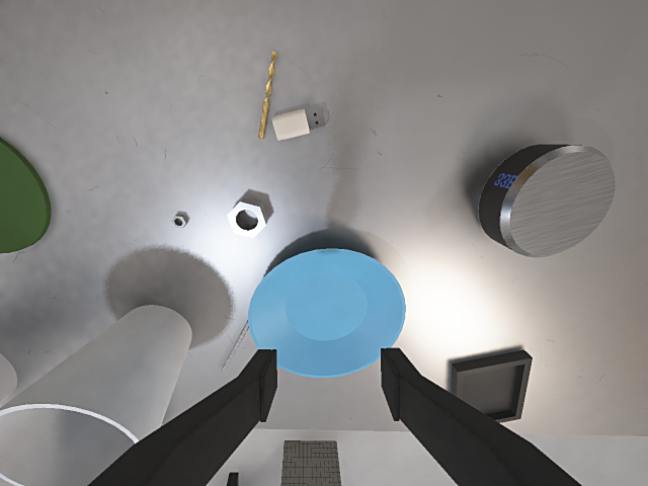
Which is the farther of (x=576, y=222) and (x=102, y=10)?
(x=576, y=222)

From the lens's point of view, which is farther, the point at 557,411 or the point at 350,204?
the point at 557,411

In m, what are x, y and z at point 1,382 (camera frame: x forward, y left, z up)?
(0.239, 0.300, -0.129)

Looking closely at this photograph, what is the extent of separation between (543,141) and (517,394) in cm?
28.5

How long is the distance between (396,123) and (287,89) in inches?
3.22

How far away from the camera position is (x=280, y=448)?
141.9 centimetres

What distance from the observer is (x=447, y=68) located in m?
0.179

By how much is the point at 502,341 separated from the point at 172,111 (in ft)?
1.234

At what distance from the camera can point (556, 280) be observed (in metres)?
0.256

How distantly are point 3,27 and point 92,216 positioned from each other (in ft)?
0.387

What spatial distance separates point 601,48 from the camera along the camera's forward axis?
181 millimetres

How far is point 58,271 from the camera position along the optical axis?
21.5 cm

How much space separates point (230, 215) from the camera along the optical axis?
0.193m

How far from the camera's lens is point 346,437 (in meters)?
1.427

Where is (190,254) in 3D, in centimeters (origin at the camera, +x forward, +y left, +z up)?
(21.7, 11.3, -1.0)

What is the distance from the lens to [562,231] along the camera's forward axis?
0.639 feet
